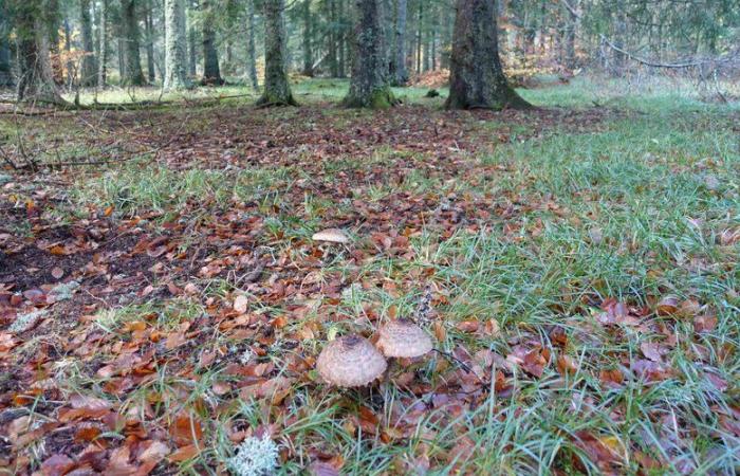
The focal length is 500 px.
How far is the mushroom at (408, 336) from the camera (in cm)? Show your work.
Endpoints: (376, 341), (433, 341)
Physical size ≈ 19.8 cm
Size in pixels = 433 - 376 = 57 px
Depth = focal length * physical size / size in pixels = 500 * 19.8 / 57 = 173.7 cm
